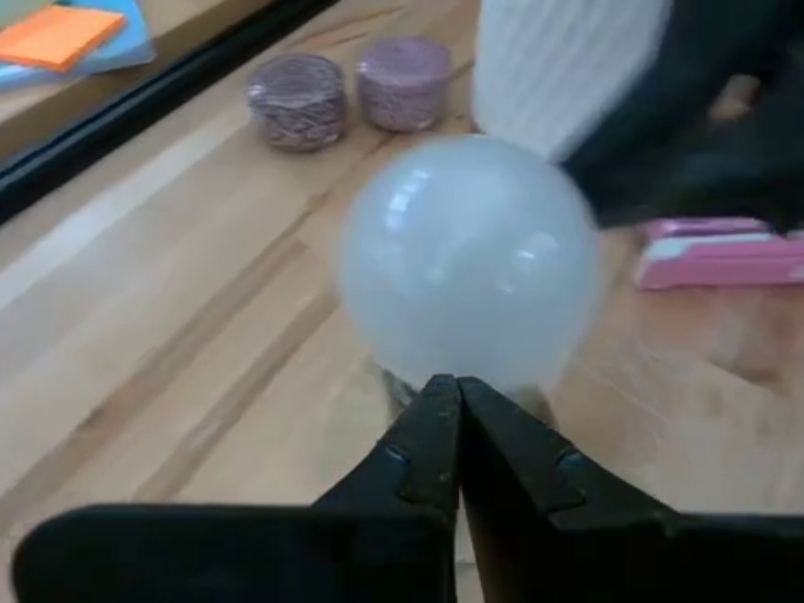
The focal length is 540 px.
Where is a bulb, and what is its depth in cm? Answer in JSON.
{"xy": [469, 278], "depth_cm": 11.5}
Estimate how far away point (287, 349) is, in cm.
26.3
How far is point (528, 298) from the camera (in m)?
0.12
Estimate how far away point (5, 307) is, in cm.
27.7
